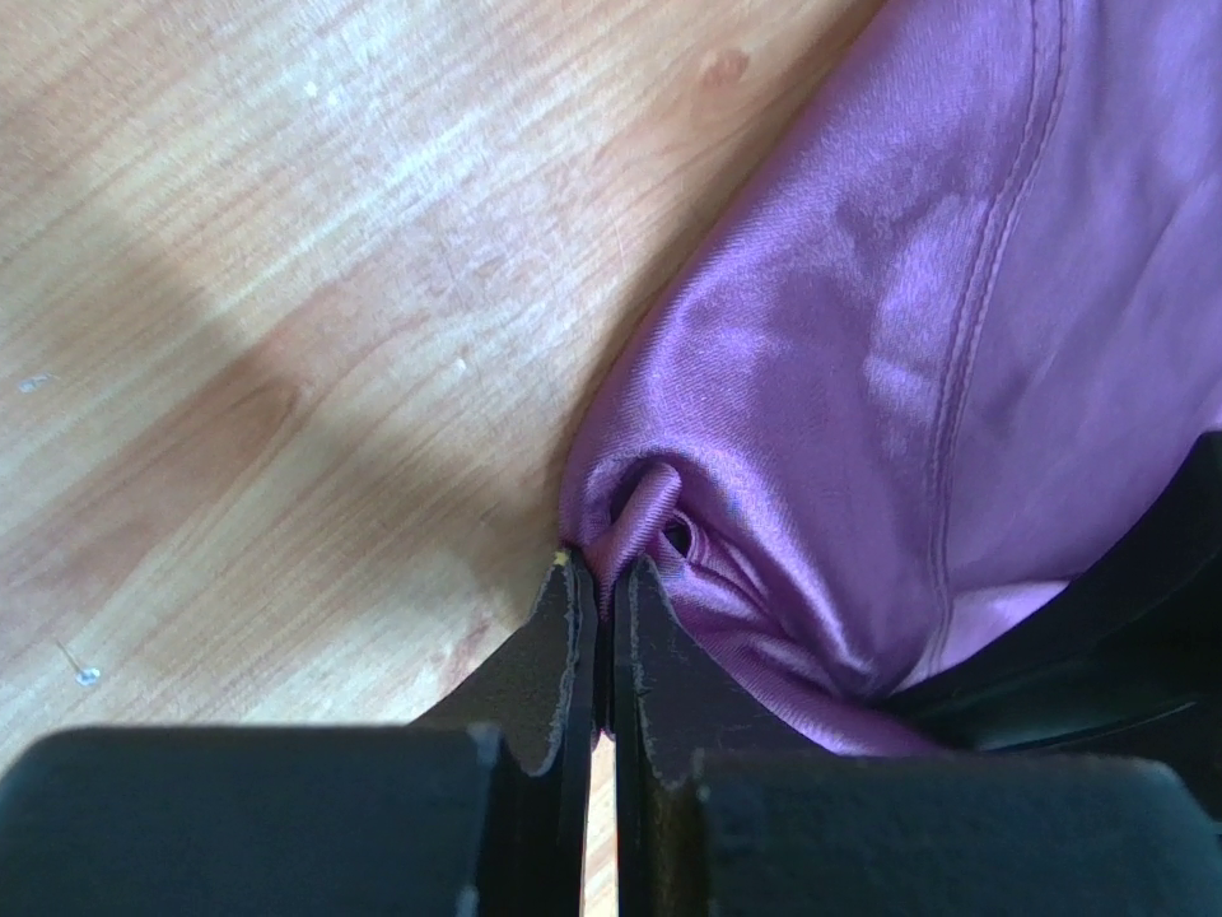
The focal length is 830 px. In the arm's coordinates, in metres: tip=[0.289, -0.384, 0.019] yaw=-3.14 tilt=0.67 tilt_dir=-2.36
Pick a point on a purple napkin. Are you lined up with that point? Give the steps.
Purple napkin: pixel (936, 361)
Spot straight below the gripper: (587, 552)
Gap right in the picture ≈ 0.085 m
Gap up in the picture ≈ 0.026 m
Picture right, in the arm's axes = (cos(yaw), sin(yaw)) = (cos(-3.14), sin(-3.14)) = (-1.000, -0.002)
Picture up, in the arm's axes = (-sin(yaw), cos(yaw)) = (0.002, -1.000)
Move = gap right × picture right + gap up × picture up = 0.085 × (-1.000, -0.002) + 0.026 × (0.002, -1.000) = (-0.085, -0.026) m
New position = tip + move = (0.289, -0.384) + (-0.085, -0.026) = (0.204, -0.410) m
Length of the move = √((-0.085)² + (-0.026)²) = 0.089 m
Lined up (within 0.02 m)? 0.089 ≥ 0.02, so no
